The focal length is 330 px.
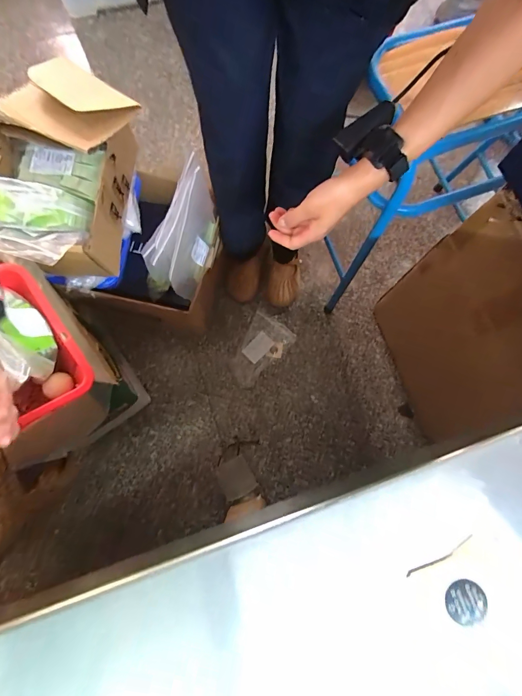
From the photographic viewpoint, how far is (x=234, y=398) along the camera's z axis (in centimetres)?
89.2

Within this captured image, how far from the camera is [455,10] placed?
114.3cm

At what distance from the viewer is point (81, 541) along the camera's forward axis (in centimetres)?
80.4

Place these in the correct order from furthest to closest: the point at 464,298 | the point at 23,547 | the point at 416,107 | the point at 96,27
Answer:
the point at 96,27 → the point at 23,547 → the point at 464,298 → the point at 416,107

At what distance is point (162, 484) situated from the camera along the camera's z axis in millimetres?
844

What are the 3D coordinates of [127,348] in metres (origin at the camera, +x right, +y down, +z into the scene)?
(-0.363, 0.002, 0.903)

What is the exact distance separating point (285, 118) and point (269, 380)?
59.1 cm

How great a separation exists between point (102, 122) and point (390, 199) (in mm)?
514

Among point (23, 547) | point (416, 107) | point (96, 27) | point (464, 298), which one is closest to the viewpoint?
point (416, 107)

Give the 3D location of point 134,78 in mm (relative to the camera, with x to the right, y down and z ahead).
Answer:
(-432, -918, 1129)

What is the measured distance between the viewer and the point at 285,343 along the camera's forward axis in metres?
0.920

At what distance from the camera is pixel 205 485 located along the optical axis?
2.757ft

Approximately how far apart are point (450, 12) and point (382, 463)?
153.0 centimetres

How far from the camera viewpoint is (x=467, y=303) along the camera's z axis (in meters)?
0.588

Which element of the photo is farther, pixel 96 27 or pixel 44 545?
pixel 96 27

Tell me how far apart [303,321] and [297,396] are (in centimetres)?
21.3

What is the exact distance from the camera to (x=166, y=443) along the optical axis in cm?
86.4

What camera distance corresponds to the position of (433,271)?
64.2 centimetres

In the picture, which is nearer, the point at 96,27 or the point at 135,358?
the point at 135,358

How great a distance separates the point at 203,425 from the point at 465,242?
2.304 ft

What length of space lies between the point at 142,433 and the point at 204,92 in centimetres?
75.4

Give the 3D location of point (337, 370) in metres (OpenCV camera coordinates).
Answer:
(0.212, 0.063, 0.920)

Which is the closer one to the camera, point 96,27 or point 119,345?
point 119,345
